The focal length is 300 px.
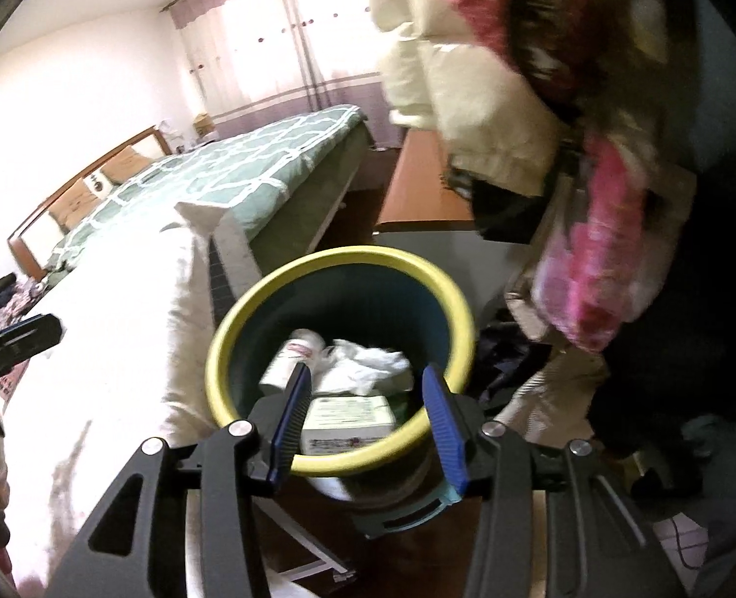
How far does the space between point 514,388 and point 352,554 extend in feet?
1.972

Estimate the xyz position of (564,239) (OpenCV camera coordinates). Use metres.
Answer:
(0.144, -0.043, 0.184)

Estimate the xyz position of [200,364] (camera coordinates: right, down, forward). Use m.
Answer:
(-0.157, 0.062, 0.248)

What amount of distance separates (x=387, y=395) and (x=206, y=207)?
0.418 metres

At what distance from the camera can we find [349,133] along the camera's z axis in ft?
5.219

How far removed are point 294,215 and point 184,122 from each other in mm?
2868

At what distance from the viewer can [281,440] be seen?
0.239ft

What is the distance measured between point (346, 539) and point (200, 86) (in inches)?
155.31

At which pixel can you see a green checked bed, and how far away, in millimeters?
(251, 182), 979 millimeters

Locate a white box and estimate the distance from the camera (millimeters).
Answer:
(347, 418), 240 millimeters

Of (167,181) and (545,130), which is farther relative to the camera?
(167,181)

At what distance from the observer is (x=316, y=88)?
7.569 ft

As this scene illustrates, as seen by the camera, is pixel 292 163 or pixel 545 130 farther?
pixel 292 163

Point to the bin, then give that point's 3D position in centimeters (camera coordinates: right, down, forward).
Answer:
[342,354], at (-2.8, 6.1, 33.0)

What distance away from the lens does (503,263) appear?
0.584m

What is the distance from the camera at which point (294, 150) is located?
3.791ft

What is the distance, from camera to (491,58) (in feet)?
0.475

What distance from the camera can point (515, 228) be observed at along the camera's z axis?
33.8 cm

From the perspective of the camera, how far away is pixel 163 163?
2024mm

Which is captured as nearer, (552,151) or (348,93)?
(552,151)
